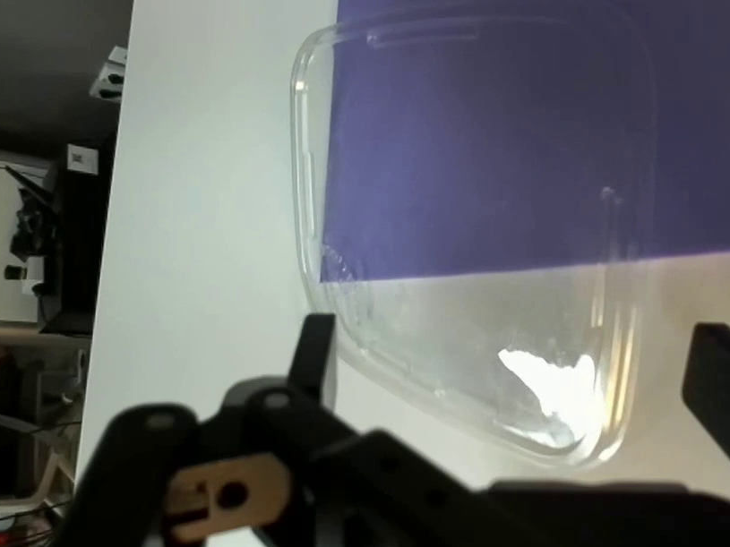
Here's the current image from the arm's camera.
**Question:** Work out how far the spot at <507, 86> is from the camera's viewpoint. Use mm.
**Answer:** 243 millimetres

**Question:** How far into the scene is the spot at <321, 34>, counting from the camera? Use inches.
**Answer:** 13.8 inches

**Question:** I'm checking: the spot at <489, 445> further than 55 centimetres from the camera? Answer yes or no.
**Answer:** No

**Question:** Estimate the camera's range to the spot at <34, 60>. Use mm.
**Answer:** 1880 millimetres

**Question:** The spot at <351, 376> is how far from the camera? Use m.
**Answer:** 0.304 metres

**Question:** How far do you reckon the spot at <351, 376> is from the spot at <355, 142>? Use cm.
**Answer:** 11.1 centimetres

